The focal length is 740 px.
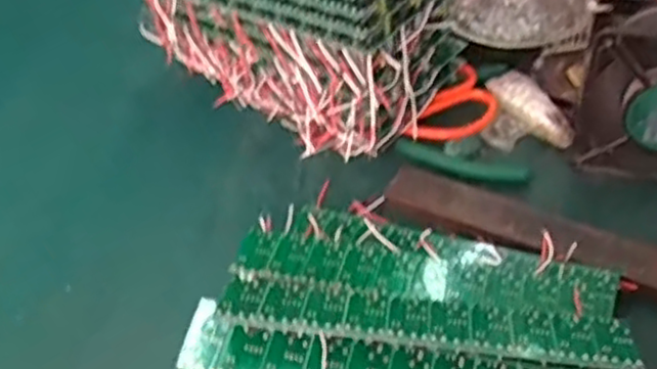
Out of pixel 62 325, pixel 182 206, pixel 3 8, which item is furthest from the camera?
pixel 3 8

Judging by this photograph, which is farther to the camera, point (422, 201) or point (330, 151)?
point (330, 151)

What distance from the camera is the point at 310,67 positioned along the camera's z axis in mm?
490

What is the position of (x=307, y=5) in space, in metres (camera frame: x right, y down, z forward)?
(-0.011, -0.107, 0.457)

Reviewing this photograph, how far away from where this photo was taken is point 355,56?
1.502ft

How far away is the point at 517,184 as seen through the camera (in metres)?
0.51

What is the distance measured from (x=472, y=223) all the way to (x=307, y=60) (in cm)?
14.9

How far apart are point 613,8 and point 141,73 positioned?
0.36 meters

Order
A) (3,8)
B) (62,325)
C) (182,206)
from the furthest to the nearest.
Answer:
1. (3,8)
2. (182,206)
3. (62,325)

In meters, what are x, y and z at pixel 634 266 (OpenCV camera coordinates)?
(0.187, 0.050, 0.433)

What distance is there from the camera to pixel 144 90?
0.60m

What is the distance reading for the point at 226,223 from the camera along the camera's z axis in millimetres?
497

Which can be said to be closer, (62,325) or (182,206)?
(62,325)

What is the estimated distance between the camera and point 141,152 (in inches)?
21.87

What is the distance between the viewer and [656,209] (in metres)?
0.50

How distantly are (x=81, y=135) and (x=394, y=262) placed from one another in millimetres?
278

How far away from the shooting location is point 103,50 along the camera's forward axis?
63.7cm

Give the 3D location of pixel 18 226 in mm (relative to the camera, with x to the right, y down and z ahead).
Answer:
(-207, 30, 518)

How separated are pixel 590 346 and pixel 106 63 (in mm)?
449

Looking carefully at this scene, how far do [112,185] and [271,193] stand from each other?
11.3 cm

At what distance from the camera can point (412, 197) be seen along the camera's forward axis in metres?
0.49

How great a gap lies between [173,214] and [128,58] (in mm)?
182
